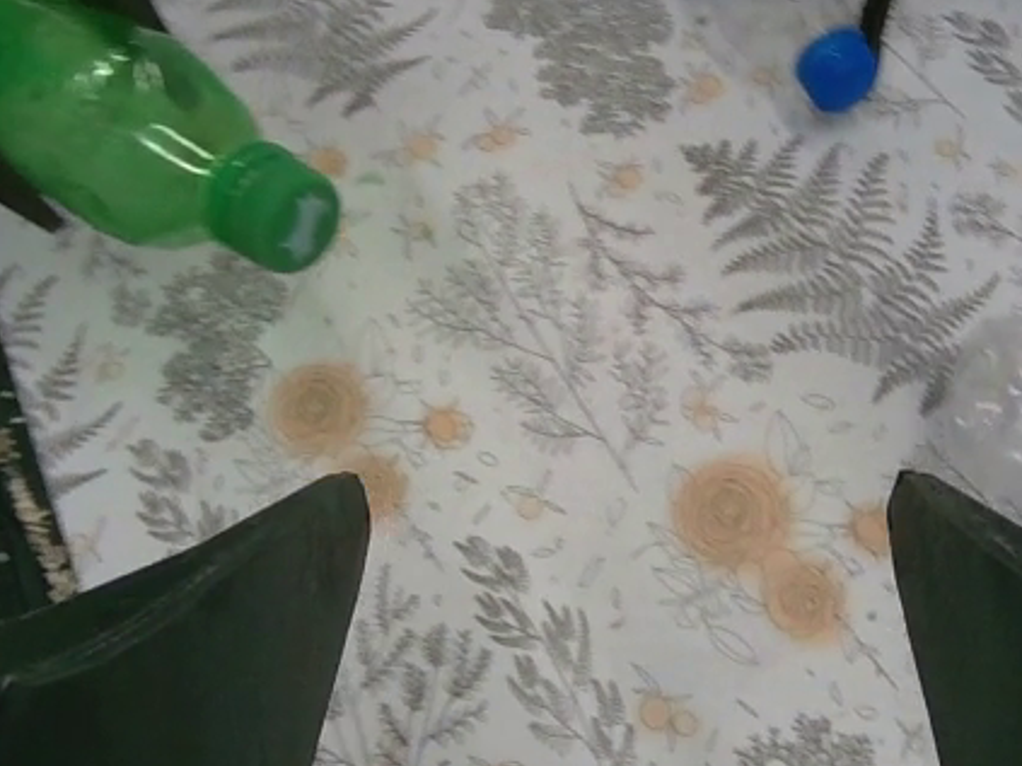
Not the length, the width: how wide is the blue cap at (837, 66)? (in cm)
It's about 2.9 cm across.
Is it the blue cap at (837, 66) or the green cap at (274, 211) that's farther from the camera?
the blue cap
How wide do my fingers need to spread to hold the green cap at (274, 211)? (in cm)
It's about 3.4 cm across.
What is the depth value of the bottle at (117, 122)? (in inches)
The camera is 10.1 in from the bottle at (117, 122).
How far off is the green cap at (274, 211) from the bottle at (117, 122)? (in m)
0.050 m or so.
